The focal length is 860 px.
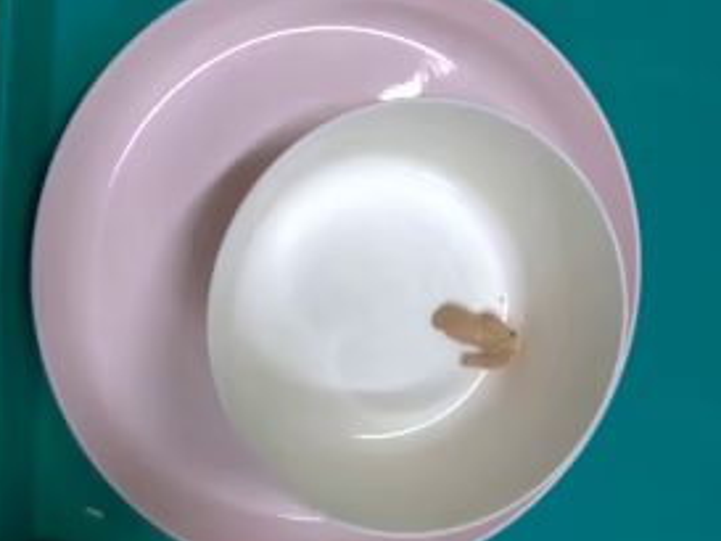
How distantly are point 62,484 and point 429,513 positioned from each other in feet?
0.37

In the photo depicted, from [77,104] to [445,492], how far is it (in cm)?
15.8

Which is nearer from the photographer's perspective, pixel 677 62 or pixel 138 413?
pixel 138 413

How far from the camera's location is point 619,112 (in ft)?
0.98

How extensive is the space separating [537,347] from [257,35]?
5.01 inches

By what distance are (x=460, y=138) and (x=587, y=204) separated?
0.134 feet

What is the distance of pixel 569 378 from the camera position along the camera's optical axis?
0.26 metres

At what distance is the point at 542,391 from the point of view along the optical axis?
268 mm

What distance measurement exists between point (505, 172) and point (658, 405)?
0.12 meters

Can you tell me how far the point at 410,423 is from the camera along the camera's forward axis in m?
0.28

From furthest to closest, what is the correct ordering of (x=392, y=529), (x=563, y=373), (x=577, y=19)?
(x=577, y=19), (x=563, y=373), (x=392, y=529)

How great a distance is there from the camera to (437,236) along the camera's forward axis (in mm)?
277

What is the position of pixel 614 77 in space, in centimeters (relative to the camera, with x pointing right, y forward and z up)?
(8.6, 29.8, 6.5)

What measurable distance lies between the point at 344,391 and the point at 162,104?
10.4cm

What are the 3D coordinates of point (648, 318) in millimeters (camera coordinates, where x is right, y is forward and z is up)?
(103, 307, -17)

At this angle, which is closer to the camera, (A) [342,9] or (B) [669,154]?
(A) [342,9]

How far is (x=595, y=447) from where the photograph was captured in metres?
0.30

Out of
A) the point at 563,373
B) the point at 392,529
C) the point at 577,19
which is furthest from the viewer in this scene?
the point at 577,19

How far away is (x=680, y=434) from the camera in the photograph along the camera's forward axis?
0.31 meters

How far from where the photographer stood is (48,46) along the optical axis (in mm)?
249

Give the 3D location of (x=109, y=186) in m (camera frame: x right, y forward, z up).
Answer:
(-0.071, 0.245, 0.023)

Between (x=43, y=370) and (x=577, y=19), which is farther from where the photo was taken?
(x=577, y=19)

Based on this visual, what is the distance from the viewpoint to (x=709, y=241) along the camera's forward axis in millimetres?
312
